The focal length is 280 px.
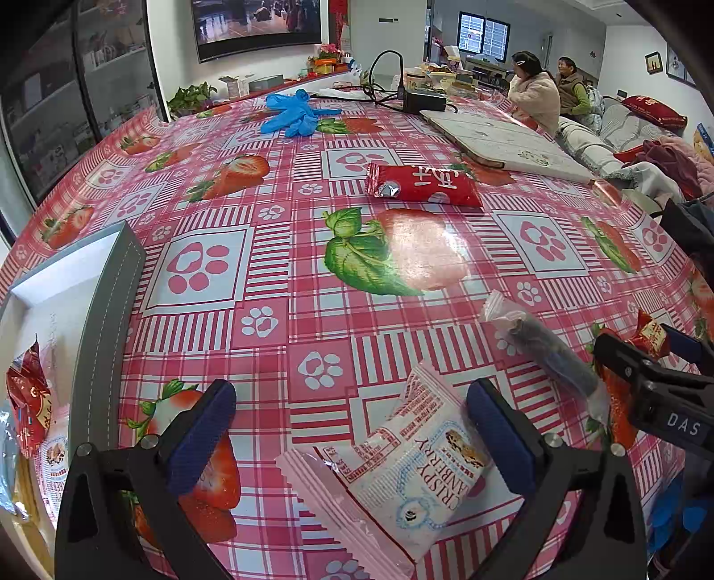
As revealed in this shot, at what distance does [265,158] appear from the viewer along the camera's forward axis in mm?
241

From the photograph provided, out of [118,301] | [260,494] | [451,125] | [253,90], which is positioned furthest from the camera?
[253,90]

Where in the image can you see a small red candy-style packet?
(652,335)

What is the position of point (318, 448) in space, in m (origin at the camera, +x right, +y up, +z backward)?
(-0.013, -0.057, -0.098)

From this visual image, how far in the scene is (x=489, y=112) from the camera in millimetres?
403

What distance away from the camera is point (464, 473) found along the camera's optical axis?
0.08 metres

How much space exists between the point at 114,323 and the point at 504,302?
8.38 inches

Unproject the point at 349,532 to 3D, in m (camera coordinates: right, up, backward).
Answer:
(0.000, -0.078, -0.071)

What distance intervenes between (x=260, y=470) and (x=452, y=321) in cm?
11.2

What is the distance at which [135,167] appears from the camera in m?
0.29

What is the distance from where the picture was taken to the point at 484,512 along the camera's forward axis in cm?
7.8

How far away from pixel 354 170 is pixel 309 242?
0.332 ft

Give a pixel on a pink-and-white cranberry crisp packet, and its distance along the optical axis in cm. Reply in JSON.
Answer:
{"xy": [402, 473], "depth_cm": 8.6}

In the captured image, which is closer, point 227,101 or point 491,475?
point 491,475

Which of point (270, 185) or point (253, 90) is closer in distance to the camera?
point (270, 185)

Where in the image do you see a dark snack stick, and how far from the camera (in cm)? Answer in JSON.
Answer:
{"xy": [549, 353], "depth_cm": 10.8}

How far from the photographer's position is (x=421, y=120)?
33.0cm

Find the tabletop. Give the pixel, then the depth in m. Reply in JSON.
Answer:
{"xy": [286, 268], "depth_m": 0.152}

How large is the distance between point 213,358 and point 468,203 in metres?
0.20

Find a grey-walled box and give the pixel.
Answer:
(107,330)

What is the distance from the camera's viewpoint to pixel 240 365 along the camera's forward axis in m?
0.12

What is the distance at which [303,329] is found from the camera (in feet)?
0.42

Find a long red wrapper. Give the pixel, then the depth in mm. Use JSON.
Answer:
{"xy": [424, 185], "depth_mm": 180}
